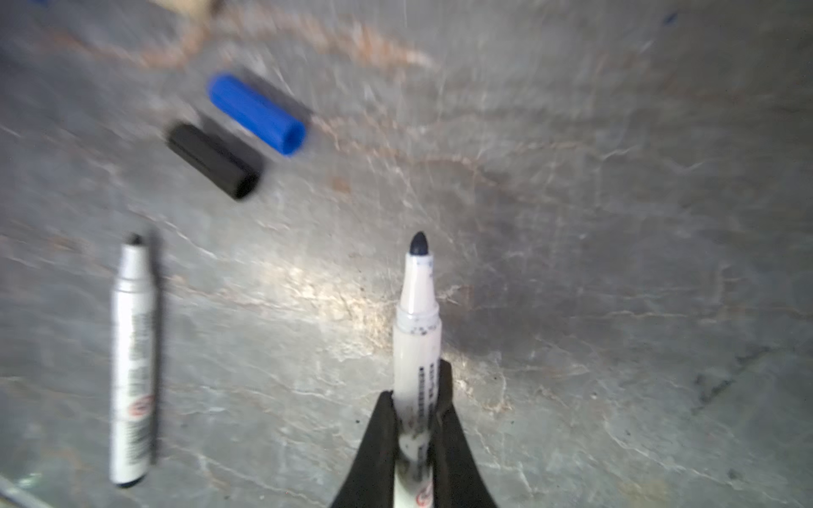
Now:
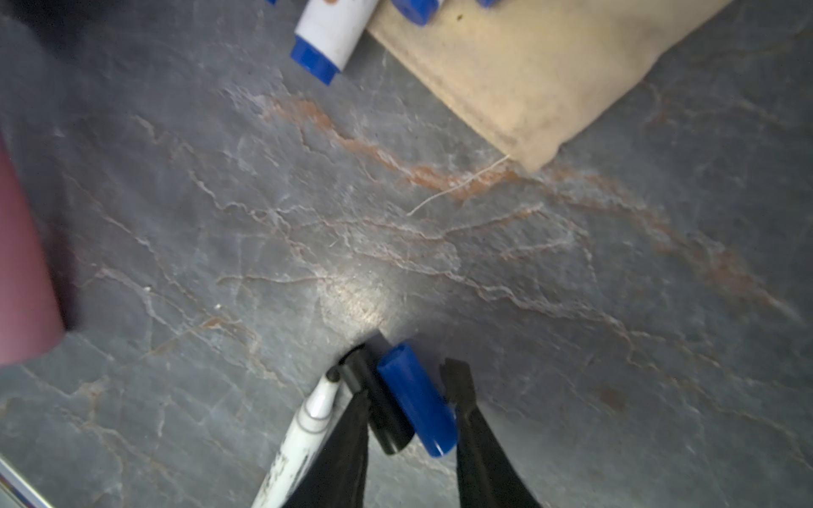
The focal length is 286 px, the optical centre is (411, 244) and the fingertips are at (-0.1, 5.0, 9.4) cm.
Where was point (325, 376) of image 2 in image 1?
[127, 243]
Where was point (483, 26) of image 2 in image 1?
out of view
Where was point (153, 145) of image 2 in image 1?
out of view
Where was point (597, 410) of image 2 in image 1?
[334, 200]
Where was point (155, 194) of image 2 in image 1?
out of view
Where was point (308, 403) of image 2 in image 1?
[121, 269]
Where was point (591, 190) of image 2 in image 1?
[261, 23]
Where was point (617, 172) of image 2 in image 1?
[272, 1]
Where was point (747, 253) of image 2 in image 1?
[377, 22]
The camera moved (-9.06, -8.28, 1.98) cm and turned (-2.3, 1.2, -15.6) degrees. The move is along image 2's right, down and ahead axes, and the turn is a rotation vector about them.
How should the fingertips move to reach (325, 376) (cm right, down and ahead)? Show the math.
In image 1: (127, 243)
Lens distortion: small
Without the rotation = (127, 243) rotated by (2.3, -1.2, 15.6) degrees = (126, 152)
Shift in y = 152 - 376 = -224 px
Pixels from centre = 152 - 244 = -92 px
Depth = (focal length * move down - pixels from centre * move ahead) / shift = (286 * (-8.28) - (-92) * 1.98) / (-224) = (-2368.08 - (-182.16)) / (-224) = -2185.92 / (-224) = 9.8 cm
Right of the camera ~ -2.9 cm
Down from the camera ~ 4.2 cm
From the fingertips = (right, down, depth) - fingertips = (-2.9, 4.2, 9.8) - (-0.1, 5.0, 9.4) = (-2.8, -0.8, 0.4) cm
If I closed now, would that point be between the fingertips? maybe
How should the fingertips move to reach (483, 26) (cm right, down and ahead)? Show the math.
In image 1: out of view, so can't triangulate
Depth by eye ~ 7.7 cm
Right of the camera ~ 1.9 cm
Down from the camera ~ -5.5 cm
From the fingertips = (right, down, depth) - fingertips = (1.9, -5.5, 7.7) - (-0.1, 5.0, 9.4) = (2.0, -10.5, -1.7) cm
If I closed now, would that point be between the fingertips? no
